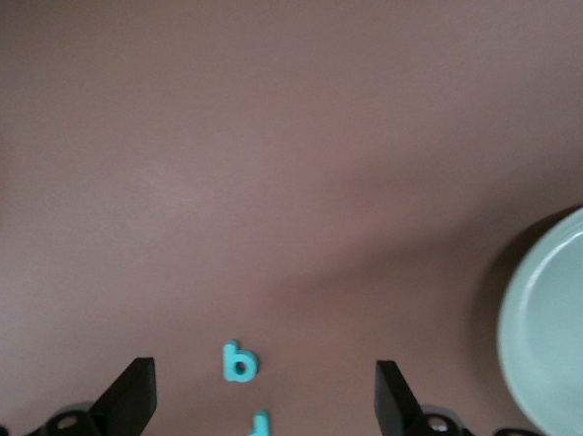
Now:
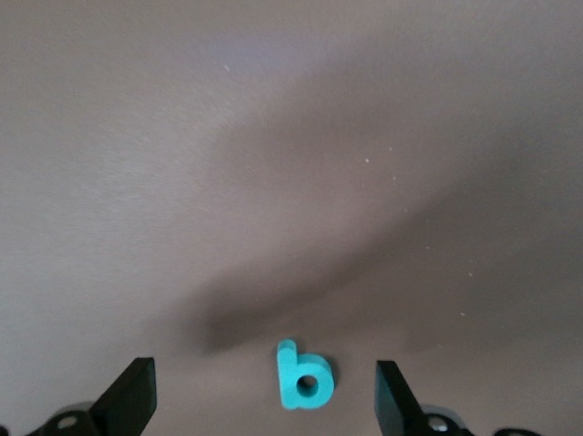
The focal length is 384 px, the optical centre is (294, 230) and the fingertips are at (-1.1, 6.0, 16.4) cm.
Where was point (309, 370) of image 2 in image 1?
[241, 358]
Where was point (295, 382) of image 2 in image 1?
[233, 365]
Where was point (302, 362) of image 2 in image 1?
[238, 353]
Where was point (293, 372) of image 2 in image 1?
[232, 359]
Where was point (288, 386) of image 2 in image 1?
[228, 367]
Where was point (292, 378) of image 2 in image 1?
[232, 362]
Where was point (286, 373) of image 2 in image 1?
[228, 359]
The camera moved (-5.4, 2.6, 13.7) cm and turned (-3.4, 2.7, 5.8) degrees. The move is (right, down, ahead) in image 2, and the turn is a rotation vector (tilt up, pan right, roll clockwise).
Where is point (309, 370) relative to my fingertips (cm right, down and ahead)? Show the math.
Match in image 1: (241, 358)
Lens distortion: small
With the camera's turn undone = (241, 358) rotated by (3.4, -2.7, -5.8) degrees = (236, 339)
Shift in x = 236 - 309 = -73 px
Pixels from centre = 236 - 294 = -58 px
Depth = (focal length * move right - pixels from centre * move ahead) / shift = (384 * (-5.4) - (-58) * 13.7) / (-73) = (-2073.6 - (-794.6)) / (-73) = -1279 / (-73) = 17.5 cm
Right of the camera = (x - centre x) * depth / focal length = (309 - 294) * 17.5 / 384 = 0.7 cm
Down from the camera = (y - centre y) * depth / focal length = (370 - 230) * 17.5 / 384 = 6.4 cm
Offset = (right, down, depth) - fingertips = (0.7, 6.4, 17.5) - (-1.1, 6.0, 16.4) = (1.8, 0.4, 1.1) cm
Would closing now pinch that exact spot? maybe
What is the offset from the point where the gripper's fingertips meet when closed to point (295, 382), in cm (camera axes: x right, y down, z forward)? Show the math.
Match in image 1: (233, 365)
Lens distortion: small
With the camera's turn undone = (233, 365) rotated by (3.4, -2.7, -5.8) degrees = (228, 347)
Shift in x = 228 - 295 = -67 px
Pixels from centre = 228 - 294 = -66 px
Depth = (focal length * move right - pixels from centre * move ahead) / shift = (384 * (-5.4) - (-66) * 13.7) / (-67) = (-2073.6 - (-904.2)) / (-67) = -1169.4 / (-67) = 17.5 cm
Right of the camera = (x - centre x) * depth / focal length = (295 - 294) * 17.5 / 384 = 0.0 cm
Down from the camera = (y - centre y) * depth / focal length = (382 - 230) * 17.5 / 384 = 6.9 cm
Offset = (right, down, depth) - fingertips = (0.0, 6.9, 17.5) - (-1.1, 6.0, 16.4) = (1.1, 0.9, 1.1) cm
Would closing now pinch that exact spot? maybe
